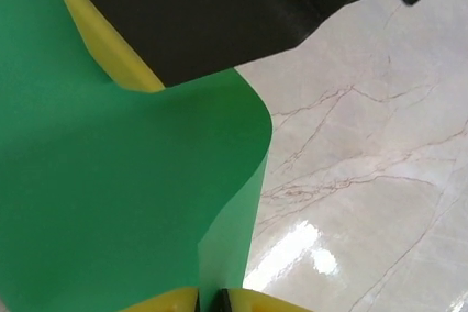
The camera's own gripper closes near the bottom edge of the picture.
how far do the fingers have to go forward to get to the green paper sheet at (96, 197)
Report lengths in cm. About 4.4 centimetres
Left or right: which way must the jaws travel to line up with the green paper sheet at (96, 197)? Left
